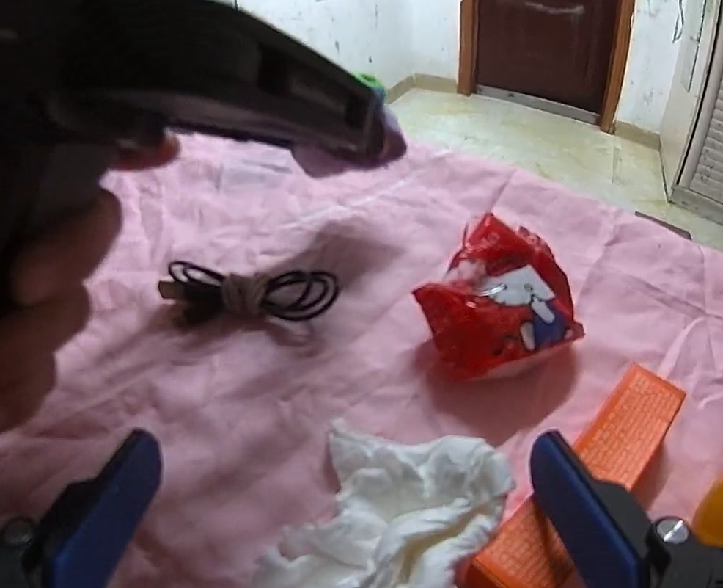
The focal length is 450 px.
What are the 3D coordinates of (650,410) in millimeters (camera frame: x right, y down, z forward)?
(91, 35, 117)

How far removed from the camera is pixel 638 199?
5.250 feet

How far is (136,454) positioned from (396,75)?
252.3cm

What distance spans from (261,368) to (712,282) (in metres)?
0.217

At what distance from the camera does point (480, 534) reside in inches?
3.82

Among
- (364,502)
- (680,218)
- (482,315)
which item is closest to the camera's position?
(364,502)

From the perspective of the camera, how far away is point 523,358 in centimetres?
14.0

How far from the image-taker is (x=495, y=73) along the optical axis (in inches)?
88.86

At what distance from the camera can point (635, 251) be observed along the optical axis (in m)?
0.197

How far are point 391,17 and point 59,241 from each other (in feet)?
7.903

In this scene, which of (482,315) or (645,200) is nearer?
(482,315)

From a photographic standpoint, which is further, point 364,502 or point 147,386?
point 147,386

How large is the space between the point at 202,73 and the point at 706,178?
205.8 centimetres

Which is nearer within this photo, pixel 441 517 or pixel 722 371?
pixel 441 517

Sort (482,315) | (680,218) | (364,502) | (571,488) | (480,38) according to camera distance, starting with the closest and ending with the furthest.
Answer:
(571,488), (364,502), (482,315), (680,218), (480,38)

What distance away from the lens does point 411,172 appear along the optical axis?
0.839ft

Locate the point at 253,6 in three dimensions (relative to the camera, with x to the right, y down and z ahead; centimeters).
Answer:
(-33.8, -93.1, 121.7)

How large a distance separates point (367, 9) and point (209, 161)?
77.40 inches

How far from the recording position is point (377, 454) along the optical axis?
0.392ft

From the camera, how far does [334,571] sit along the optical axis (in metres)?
0.087

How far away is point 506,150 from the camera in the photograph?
186.7cm

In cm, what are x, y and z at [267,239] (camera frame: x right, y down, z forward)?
(-4.7, -2.7, 22.1)

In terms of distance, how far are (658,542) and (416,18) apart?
267.5 centimetres
